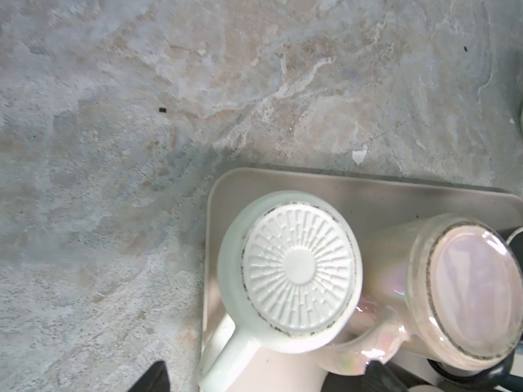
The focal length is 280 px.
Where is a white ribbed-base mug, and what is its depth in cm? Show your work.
Pixel: (297, 268)
Edges: (218, 286), (353, 310)
Apparent span = √((353 − 218)² + (310 − 286)²) = 137 px
Actual span ≈ 8.2 cm
Depth = focal length × actual span / apparent span = 280 × 8.2 / 137 = 16.8 cm
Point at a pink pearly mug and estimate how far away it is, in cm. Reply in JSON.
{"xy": [472, 285], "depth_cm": 16.8}
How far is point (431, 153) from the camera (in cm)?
33.4
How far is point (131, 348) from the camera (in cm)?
21.4
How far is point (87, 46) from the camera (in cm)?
25.6
